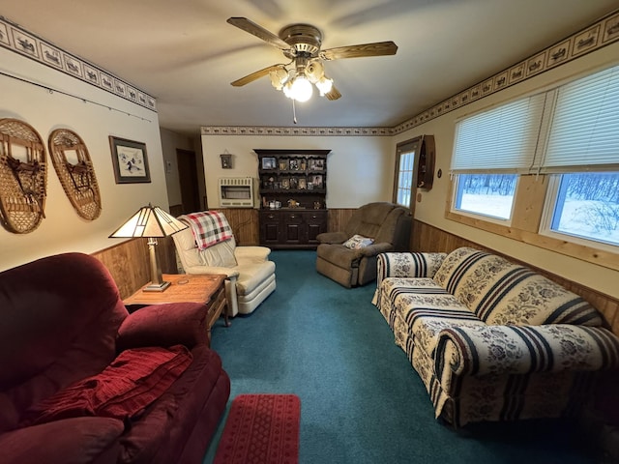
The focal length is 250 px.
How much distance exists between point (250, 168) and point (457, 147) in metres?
3.41

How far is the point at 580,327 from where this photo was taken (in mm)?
1350

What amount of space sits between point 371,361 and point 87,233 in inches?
93.5

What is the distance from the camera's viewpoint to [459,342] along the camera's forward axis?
1.27 meters

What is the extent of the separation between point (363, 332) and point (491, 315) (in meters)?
1.03

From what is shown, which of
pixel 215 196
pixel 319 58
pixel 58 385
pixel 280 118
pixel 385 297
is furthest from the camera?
pixel 215 196

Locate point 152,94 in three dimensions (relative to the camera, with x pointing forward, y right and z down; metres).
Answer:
(2.66, -1.66, -1.46)

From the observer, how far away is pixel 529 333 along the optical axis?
1.31 metres

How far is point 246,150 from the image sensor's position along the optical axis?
4.67m

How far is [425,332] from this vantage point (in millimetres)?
1674

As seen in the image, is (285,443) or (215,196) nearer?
(285,443)

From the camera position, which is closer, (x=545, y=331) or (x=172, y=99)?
(x=545, y=331)

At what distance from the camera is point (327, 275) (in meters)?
3.53

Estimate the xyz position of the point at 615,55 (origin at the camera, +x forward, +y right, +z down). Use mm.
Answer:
(1349, 1640, -946)

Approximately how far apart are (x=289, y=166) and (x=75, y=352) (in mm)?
3981

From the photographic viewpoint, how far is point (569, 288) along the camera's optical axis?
5.17 feet

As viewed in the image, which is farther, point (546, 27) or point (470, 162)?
point (470, 162)

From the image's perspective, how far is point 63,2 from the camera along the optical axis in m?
1.24

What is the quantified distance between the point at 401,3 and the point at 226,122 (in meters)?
3.55

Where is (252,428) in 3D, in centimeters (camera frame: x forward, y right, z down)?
(143, -32, 112)

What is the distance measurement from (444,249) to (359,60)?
7.23 feet

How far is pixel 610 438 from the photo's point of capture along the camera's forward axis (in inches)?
49.7

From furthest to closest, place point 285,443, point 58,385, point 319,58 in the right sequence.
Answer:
point 319,58, point 285,443, point 58,385
